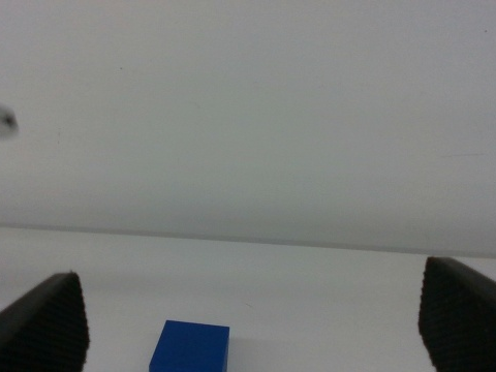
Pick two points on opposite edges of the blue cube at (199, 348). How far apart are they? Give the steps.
Physical size ≈ 5.7 cm
Endpoints: (156, 345), (227, 350)
Size in the image = √((227 - 156)² + (350 - 345)²) = 71 px
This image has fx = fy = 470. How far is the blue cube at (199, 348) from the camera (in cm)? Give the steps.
Distance = focal length × physical size / size in the image = 470 × 5.7 / 71 = 37.7 cm
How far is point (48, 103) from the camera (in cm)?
59.3
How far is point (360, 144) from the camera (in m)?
0.611
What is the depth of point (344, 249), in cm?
67.1
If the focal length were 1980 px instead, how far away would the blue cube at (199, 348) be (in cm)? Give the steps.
Distance = focal length × physical size / size in the image = 1980 × 5.7 / 71 = 159.0 cm
